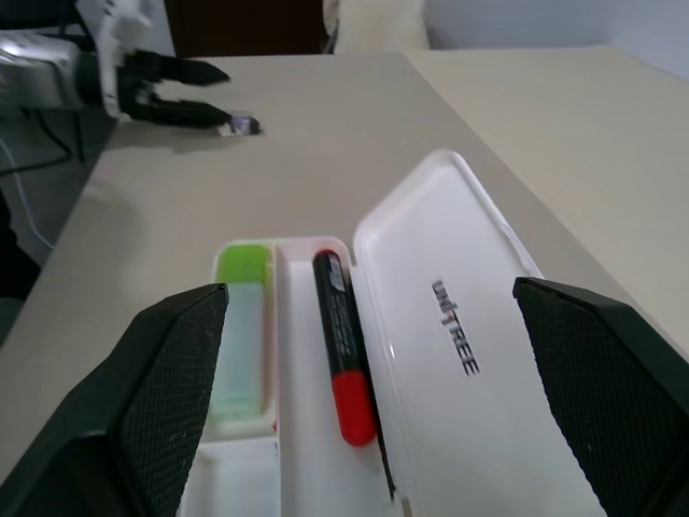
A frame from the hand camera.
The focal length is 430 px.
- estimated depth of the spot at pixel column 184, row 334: 75mm
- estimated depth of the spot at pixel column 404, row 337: 209mm
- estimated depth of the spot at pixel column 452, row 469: 158mm
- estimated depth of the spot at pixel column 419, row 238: 227mm
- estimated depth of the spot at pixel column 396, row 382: 199mm
